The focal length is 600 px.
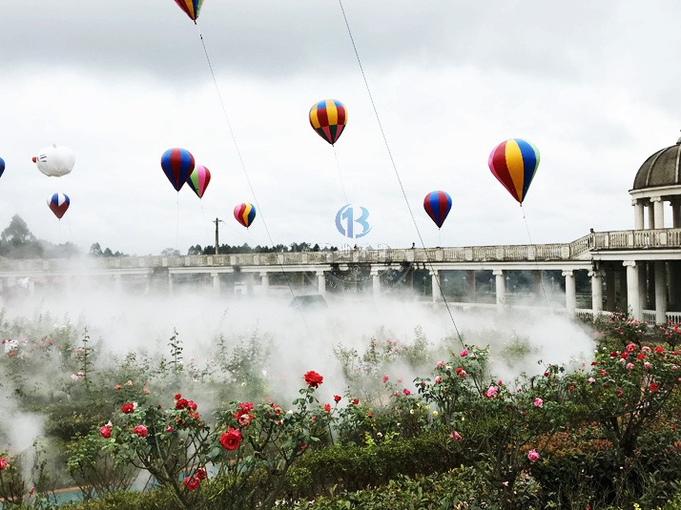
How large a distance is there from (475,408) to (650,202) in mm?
22187

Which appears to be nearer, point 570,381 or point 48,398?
point 570,381

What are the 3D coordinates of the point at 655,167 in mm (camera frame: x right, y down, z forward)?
(14556, -4048, 27206)

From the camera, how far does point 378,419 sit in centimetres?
996

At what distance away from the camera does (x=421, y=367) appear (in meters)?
15.4

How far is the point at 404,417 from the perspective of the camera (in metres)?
10.3

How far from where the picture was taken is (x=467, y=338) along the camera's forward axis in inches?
740

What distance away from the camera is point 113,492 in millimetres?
7596

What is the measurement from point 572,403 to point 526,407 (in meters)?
3.68

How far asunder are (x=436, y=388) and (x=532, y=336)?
9493 millimetres

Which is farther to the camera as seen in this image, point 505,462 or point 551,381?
point 551,381

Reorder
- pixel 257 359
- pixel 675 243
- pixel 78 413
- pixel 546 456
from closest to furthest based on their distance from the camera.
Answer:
pixel 546 456
pixel 78 413
pixel 257 359
pixel 675 243

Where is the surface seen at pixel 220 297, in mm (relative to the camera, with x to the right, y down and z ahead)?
(-8253, 2969, 41438)

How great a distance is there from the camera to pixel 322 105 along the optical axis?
23.7 metres

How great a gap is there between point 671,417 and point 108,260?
49.8 m

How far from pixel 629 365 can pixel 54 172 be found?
2659 centimetres

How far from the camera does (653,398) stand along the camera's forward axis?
8198 millimetres

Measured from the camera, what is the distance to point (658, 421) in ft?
31.1

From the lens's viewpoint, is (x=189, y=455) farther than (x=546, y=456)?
Yes

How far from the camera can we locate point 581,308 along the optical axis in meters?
29.5

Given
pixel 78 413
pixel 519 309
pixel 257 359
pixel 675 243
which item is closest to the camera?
pixel 78 413

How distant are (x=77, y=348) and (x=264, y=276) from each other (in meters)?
29.4

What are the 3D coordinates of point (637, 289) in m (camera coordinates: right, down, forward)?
(12.42, 1.44, 24.64)
